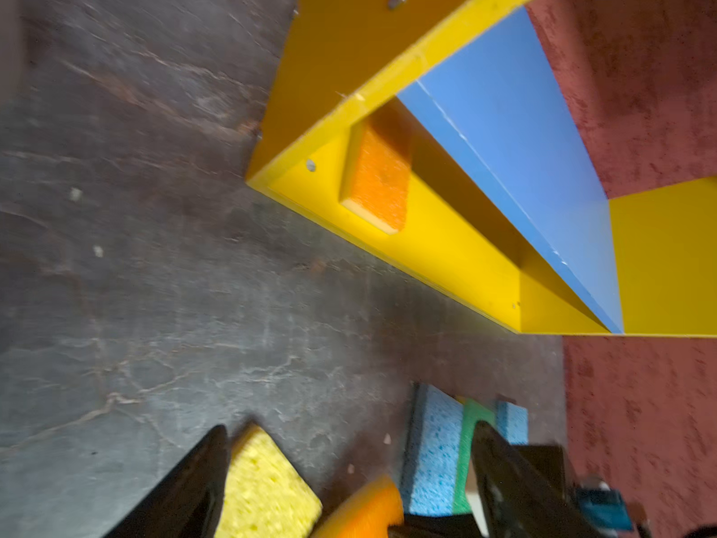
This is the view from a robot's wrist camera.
> From the wrist cam's point of view, where is the blue sponge at [430, 469] relative to the gripper's aim, horizontally and vertically? Answer in a sentence.
Depth aside, aligning with the blue sponge at [430, 469] needs a move of 0.082 meters right and 0.219 meters down.
> If the end effector wanted to touch the yellow sponge at [271, 505], how should it shift along each of its own axes? Answer in a sentence.
The hand-frame displacement from the fingertips to the yellow sponge at [271, 505] is 0.049 meters left, 0.124 meters down and 0.047 meters forward.
> Identify whether the orange sponge at [375, 181] is left or right of the gripper in the image. Answer in a sentence.
To bring the tool in line with the orange sponge at [375, 181], nudge it right.
> How much up or down, in gripper terms, separates the jaws' aim from the orange sponge at [375, 181]? Answer in a sentence.
On the wrist cam picture, the orange sponge at [375, 181] is away from where the fingers aim, vertically, by 0.029 meters up.
> From this vantage point, how far off is the blue sponge at [430, 469]? Answer in a sentence.
The distance between the lens and the blue sponge at [430, 469] is 0.304 meters.
> How far must I push the gripper forward so the fingertips line up with the orange sponge at [375, 181]? Answer in a sentence.
Along the tool axis, the orange sponge at [375, 181] sits beyond the tool tip by 0.217 meters.
